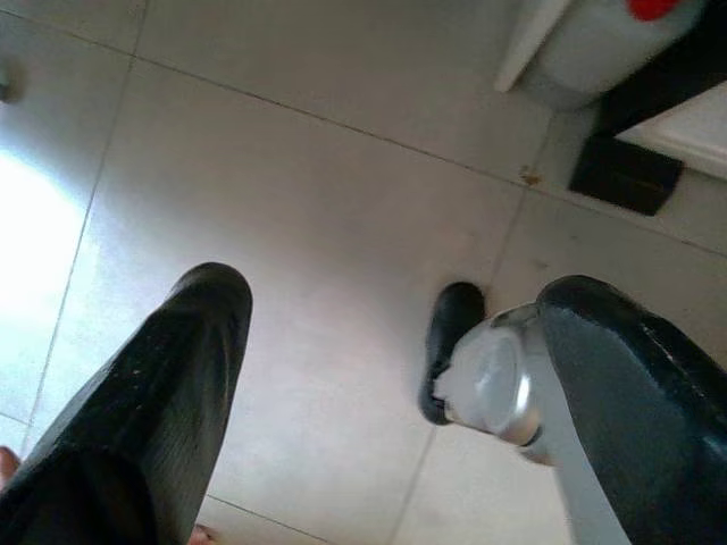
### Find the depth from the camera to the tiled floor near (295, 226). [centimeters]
about 62 centimeters

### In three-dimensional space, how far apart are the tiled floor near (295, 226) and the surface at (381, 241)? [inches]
about 5 inches

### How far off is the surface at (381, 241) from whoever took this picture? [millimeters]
about 614 millimeters

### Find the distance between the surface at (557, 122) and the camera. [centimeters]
about 58 centimeters

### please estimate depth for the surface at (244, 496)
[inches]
about 26 inches

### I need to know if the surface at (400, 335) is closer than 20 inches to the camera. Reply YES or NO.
NO

